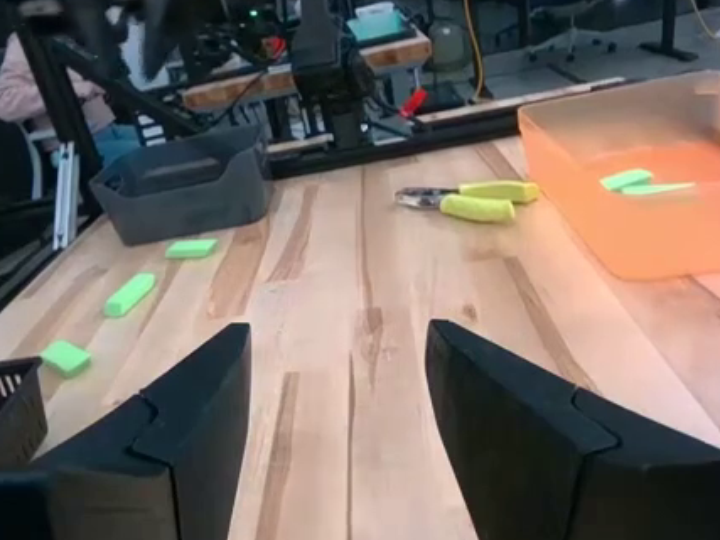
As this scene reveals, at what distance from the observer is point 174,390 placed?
75 mm

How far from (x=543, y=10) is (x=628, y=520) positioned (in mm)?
5088

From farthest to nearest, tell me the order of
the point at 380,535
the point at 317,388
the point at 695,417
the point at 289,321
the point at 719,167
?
the point at 719,167 → the point at 289,321 → the point at 317,388 → the point at 695,417 → the point at 380,535

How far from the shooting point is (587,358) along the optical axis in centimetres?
33.5

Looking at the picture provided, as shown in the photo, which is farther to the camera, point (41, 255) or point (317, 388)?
point (41, 255)

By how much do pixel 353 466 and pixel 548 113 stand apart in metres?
0.431

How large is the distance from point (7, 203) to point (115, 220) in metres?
0.364

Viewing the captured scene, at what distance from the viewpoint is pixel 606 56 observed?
14.275ft

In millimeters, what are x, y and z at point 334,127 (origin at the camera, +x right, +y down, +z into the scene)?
(-34, -185, 713)

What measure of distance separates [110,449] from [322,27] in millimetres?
652

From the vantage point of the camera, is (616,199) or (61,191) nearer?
(616,199)

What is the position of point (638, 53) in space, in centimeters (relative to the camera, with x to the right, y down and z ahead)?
(203.5, -159.8, 425.7)

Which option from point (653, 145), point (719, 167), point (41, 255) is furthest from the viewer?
point (41, 255)

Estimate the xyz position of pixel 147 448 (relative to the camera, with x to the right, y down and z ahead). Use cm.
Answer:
(-2.4, 2.0, 5.9)

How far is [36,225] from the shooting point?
800 mm

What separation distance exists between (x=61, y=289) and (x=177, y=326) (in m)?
0.195

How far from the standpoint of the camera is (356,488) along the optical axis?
276mm

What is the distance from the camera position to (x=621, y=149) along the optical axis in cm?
59.6

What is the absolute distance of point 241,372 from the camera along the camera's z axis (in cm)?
8.9

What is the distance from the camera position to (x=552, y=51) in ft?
15.385

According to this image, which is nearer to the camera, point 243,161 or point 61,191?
point 243,161

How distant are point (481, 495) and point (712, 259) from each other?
0.356 m

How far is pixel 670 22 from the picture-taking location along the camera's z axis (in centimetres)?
429.0
